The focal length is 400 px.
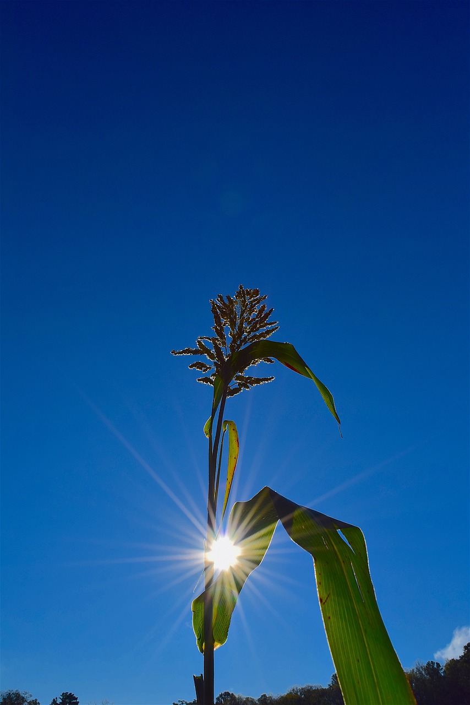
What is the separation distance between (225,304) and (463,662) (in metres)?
35.7

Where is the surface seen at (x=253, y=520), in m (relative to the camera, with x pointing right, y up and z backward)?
(0.06, -0.54, -1.29)

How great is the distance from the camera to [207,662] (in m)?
1.11

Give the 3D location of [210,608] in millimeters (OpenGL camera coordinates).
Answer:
(-73, -767, -1192)

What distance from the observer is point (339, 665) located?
80cm

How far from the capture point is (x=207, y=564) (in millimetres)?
1237

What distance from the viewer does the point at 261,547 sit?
1.28 meters

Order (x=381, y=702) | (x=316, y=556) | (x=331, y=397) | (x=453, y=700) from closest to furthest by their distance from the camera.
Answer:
(x=381, y=702)
(x=316, y=556)
(x=331, y=397)
(x=453, y=700)

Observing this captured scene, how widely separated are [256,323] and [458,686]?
1364 inches

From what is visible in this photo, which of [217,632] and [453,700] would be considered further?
[453,700]

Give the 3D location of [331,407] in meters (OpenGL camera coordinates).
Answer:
(0.35, -0.20, -1.44)

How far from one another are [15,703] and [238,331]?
4456 centimetres

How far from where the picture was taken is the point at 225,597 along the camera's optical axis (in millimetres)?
1370

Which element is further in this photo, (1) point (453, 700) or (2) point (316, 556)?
(1) point (453, 700)

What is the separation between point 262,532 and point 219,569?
0.23 m

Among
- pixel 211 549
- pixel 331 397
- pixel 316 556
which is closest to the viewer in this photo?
pixel 316 556

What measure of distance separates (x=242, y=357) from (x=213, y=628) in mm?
1008

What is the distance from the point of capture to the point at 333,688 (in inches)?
939

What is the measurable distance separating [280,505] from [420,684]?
34855 millimetres

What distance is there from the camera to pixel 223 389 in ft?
5.34

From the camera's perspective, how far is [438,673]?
26.9 m

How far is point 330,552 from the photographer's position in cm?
98

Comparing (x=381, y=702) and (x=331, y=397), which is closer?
(x=381, y=702)
